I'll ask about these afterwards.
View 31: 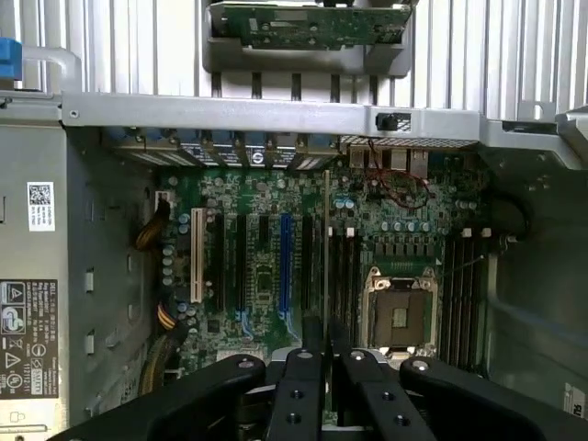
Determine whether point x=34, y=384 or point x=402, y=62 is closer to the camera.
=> point x=34, y=384
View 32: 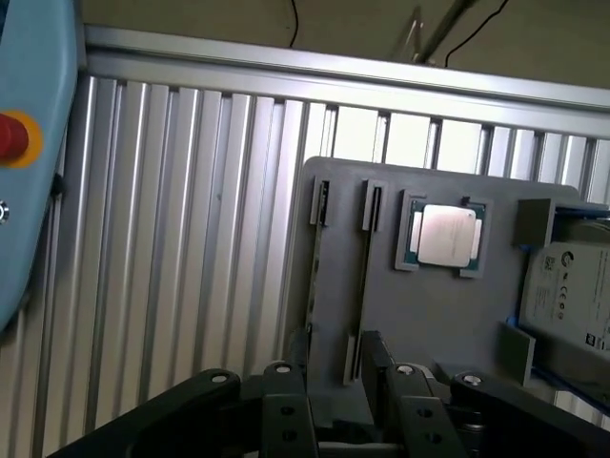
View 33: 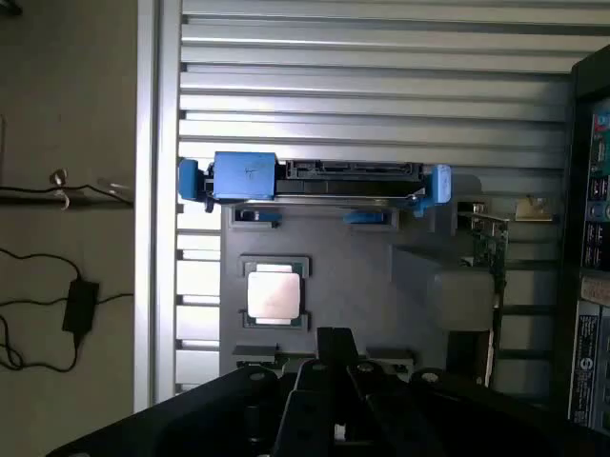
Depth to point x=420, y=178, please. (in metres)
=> 0.163
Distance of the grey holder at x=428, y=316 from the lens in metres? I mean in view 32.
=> 0.281
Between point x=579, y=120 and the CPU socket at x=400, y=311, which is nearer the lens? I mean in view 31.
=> point x=579, y=120
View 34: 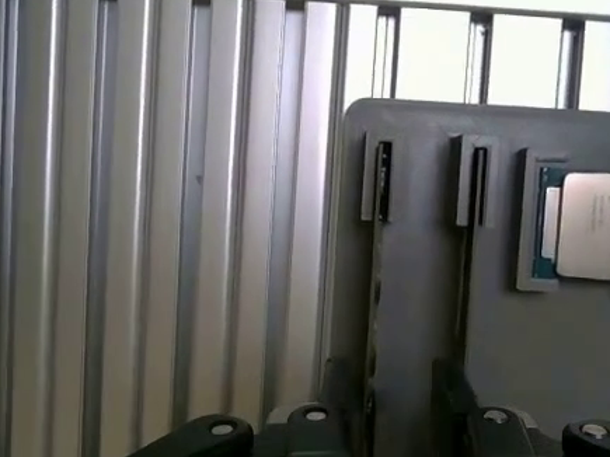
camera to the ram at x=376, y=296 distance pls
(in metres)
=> 0.224
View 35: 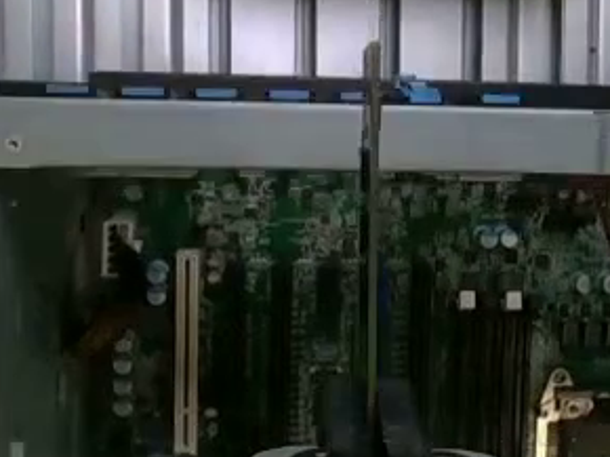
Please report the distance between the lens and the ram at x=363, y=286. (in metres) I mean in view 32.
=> 0.276
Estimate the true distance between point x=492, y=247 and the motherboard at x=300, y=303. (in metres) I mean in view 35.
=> 0.090
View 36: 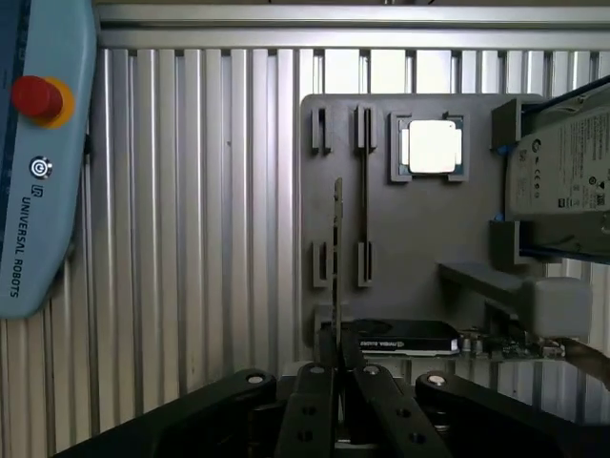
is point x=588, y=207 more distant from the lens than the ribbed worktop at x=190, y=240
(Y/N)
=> N
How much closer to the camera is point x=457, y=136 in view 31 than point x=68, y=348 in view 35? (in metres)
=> 0.119
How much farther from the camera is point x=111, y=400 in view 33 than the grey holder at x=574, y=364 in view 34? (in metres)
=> 0.973
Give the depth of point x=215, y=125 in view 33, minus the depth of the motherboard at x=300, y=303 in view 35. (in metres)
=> -0.051
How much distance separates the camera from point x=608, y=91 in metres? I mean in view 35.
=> 0.374
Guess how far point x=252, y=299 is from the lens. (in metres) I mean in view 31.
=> 0.348
